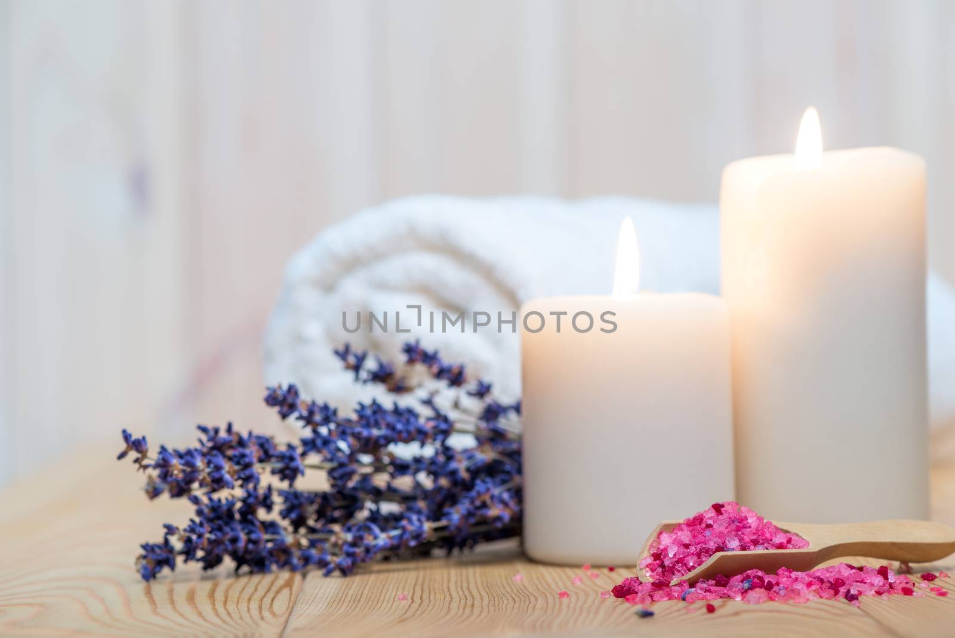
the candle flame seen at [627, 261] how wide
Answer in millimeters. 7 mm
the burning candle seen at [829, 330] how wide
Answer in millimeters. 62 mm
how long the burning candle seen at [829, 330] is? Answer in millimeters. 133 mm
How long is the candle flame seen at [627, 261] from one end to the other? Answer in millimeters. 26 mm
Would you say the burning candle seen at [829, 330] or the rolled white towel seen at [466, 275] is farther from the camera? the rolled white towel
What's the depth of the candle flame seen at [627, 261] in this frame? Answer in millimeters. 494 mm
